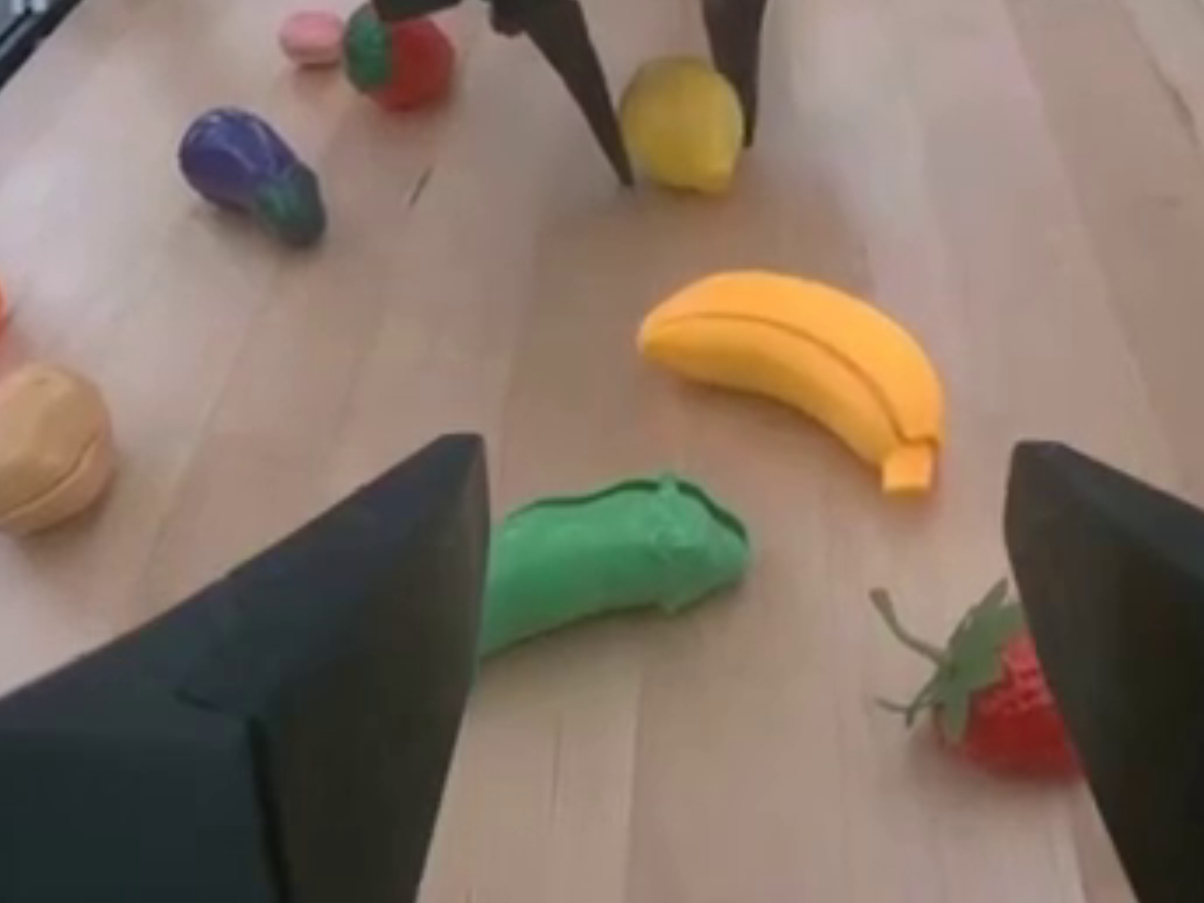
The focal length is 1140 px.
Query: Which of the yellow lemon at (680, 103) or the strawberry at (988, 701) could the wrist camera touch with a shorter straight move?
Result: the strawberry
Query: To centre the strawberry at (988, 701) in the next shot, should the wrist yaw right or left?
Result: right
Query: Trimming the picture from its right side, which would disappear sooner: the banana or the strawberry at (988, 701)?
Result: the strawberry
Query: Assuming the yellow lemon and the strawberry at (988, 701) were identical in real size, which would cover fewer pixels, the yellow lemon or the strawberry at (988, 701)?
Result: the yellow lemon
